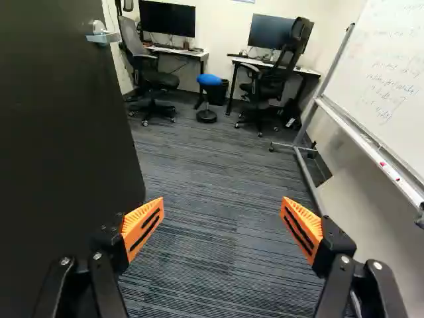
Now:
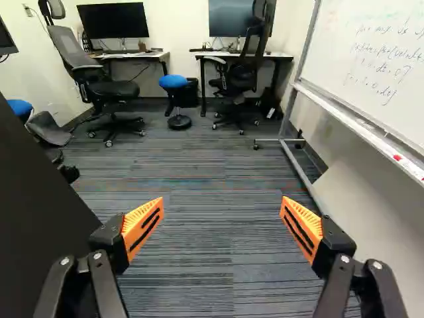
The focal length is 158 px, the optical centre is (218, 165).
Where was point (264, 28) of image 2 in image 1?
[298, 46]
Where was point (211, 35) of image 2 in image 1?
[249, 44]
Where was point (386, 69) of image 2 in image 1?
[388, 97]
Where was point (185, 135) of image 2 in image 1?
[210, 128]
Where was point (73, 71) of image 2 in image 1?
[134, 57]
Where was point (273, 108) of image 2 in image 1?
[293, 119]
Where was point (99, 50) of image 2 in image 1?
[149, 41]
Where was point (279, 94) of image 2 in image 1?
[301, 106]
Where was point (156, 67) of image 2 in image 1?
[194, 64]
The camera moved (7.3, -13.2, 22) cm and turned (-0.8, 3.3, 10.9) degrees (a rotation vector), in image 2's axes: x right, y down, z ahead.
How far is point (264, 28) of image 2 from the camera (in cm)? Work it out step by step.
Match in image 1: (298, 46)
Lens distortion: small
With the camera's turn undone = (298, 46) rotated by (0.8, -3.3, -10.9) degrees = (264, 33)
Parallax in y = 33 - 28 = 5 px, too small to triangulate
Estimated depth ≈ 140.8 cm
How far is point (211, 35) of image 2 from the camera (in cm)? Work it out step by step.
Match in image 1: (249, 44)
Lens distortion: small
With the camera's turn undone = (249, 44) rotated by (0.8, -3.3, -10.9) degrees = (216, 38)
Parallax in x = 216 - 211 = 5 px, too small to triangulate
Estimated depth ≈ 200.7 cm
